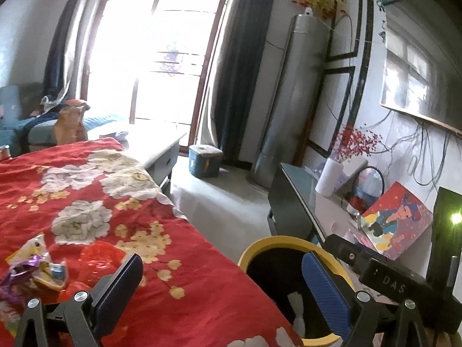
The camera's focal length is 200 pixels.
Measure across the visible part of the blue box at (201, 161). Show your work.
True size ≈ 29.2 cm
Edges: (189, 161), (220, 161)
Apparent size = 220 - 189 = 31 px
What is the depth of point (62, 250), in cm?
20.0
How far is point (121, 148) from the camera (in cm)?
54.6
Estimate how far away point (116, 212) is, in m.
0.285
